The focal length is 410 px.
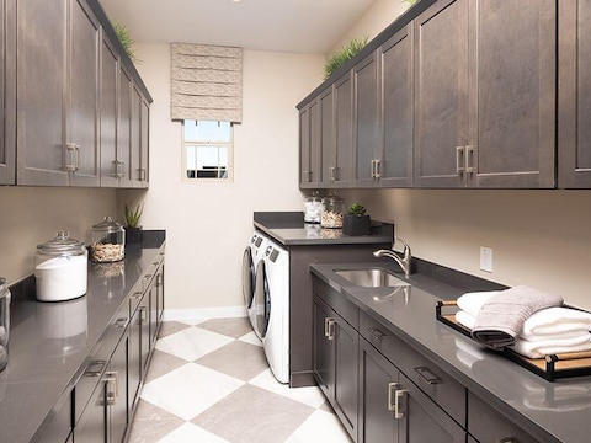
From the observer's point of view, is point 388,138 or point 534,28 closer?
point 534,28

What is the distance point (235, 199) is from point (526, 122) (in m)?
3.37

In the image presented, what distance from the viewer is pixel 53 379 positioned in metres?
1.07

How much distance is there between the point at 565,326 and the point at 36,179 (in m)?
1.72

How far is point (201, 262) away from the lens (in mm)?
4364

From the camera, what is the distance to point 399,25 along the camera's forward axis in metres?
2.17

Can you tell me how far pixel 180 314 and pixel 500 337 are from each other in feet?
11.9

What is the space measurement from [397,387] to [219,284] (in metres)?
3.06

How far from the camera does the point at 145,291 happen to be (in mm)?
2639

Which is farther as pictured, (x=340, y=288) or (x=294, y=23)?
(x=294, y=23)

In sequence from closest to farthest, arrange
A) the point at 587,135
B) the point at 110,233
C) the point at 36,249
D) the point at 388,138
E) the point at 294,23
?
the point at 587,135
the point at 36,249
the point at 388,138
the point at 110,233
the point at 294,23

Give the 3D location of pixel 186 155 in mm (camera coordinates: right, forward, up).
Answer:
(-1161, 4282, 699)

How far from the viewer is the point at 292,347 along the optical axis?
2.86 m

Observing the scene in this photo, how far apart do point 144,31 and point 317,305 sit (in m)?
3.03

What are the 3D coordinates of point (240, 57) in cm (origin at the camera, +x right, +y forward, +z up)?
(-58, 428, 173)

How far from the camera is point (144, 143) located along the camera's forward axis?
386 centimetres

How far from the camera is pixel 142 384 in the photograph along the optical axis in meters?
2.59

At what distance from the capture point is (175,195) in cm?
426

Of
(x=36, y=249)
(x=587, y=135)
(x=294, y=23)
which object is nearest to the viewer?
(x=587, y=135)

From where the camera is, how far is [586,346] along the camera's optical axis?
49.0 inches

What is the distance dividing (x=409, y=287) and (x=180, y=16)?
2993 millimetres

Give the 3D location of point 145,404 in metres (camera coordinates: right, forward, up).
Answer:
(-0.97, 2.59, -1.18)
